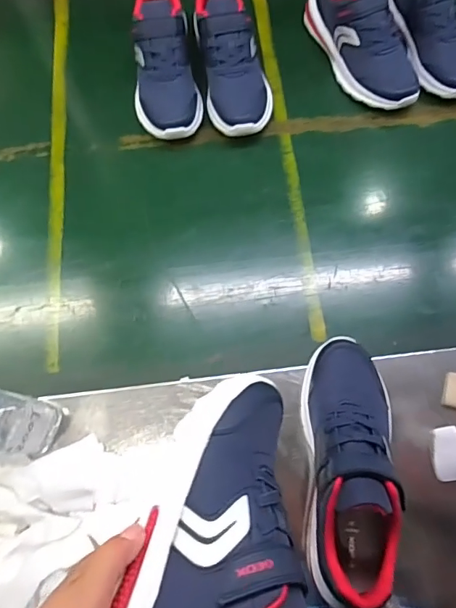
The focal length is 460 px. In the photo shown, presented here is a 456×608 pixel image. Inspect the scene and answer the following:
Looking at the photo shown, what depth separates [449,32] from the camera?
2.161 ft

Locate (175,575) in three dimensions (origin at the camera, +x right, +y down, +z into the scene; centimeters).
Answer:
(-3.3, 17.1, 29.9)

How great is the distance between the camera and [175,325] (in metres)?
0.612

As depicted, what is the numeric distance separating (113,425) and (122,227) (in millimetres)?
274

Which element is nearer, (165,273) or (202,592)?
(202,592)

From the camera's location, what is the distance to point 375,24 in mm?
642

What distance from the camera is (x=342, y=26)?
2.202 ft

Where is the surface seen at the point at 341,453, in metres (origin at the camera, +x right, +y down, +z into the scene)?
(0.109, 0.142, 0.436)

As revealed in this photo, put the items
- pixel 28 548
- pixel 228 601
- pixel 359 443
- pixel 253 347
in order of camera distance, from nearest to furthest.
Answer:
pixel 228 601 → pixel 359 443 → pixel 28 548 → pixel 253 347

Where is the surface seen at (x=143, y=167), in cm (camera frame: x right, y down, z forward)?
(-12.8, -20.7, 69.2)

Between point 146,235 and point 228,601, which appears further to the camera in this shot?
point 146,235

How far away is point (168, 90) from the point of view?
2.158 feet

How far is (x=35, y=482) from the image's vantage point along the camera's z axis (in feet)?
1.676

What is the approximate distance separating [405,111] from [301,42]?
0.229 meters

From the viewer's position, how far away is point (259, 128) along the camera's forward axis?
26.38 inches

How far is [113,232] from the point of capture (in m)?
0.657

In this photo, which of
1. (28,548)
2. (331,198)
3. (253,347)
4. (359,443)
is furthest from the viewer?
(331,198)

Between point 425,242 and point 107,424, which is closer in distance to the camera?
point 107,424

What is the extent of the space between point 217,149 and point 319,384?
1.301 ft

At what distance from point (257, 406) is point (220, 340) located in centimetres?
22.0

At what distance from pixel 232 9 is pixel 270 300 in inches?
16.87

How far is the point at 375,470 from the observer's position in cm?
42.0

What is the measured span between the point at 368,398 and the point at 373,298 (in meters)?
0.173
